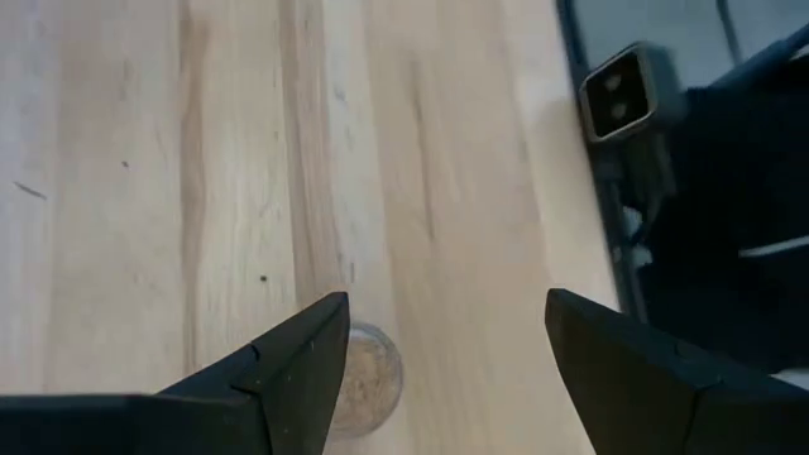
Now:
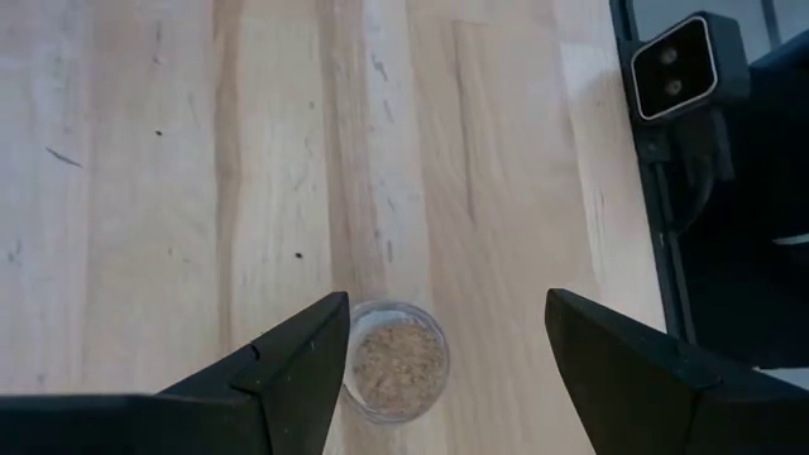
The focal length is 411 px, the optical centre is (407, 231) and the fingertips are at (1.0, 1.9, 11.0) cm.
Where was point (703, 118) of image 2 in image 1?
[648, 139]
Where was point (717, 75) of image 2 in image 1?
[654, 100]
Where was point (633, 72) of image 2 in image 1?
[585, 96]
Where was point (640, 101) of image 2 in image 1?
[592, 123]
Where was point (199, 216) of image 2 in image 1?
[164, 244]
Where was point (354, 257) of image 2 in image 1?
[317, 278]
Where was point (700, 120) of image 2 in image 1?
[647, 141]
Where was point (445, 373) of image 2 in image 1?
[399, 388]
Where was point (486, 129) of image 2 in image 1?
[444, 152]
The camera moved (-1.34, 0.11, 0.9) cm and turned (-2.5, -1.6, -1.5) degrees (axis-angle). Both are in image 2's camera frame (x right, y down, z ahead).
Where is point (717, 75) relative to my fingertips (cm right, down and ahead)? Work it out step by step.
Match in image 1: (654, 100)
Lens distortion: small
Without the rotation = (654, 100) rotated by (2.5, 1.6, 1.5) degrees = (677, 84)
Shift in x = 677 − 717 = -40 px
Pixels from centre = 677 − 407 = 270 px
Depth = (focal length × move right − pixels from centre × move ahead) / shift = (411 × (-1.34) − 270 × 0.9) / (-40) = (-550.74 − 243) / (-40) = -793.74 / (-40) = 19.8 cm
Right of the camera ≈ 15.1 cm
Down from the camera ≈ -7.7 cm
Offset = (right, down, depth) − fingertips = (15.1, -7.7, 19.8) − (1.0, 1.9, 11.0) = (14.1, -9.6, 8.8) cm
Between the fingers? no
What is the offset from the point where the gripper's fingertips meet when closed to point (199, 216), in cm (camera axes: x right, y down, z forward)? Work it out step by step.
Match in image 1: (164, 244)
Lens distortion: small
Without the rotation = (164, 244) rotated by (2.5, 1.6, 1.5) degrees = (179, 220)
Shift in x = 179 − 199 = -20 px
Pixels from centre = 179 − 407 = -228 px
Depth = (focal length × move right − pixels from centre × move ahead) / shift = (411 × (-1.34) − (-228) × 0.9) / (-20) = (-550.74 − (-205.2)) / (-20) = -345.54 / (-20) = 17.3 cm
Right of the camera = (x − centre x) × depth / focal length = (199 − 407) × 17.3 / 411 = -8.8 cm
Down from the camera = (y − centre y) × depth / focal length = (216 − 231) × 17.3 / 411 = -0.6 cm
Offset = (right, down, depth) − fingertips = (-8.8, -0.6, 17.3) − (1.0, 1.9, 11.0) = (-9.8, -2.5, 6.3) cm
Between the fingers? no
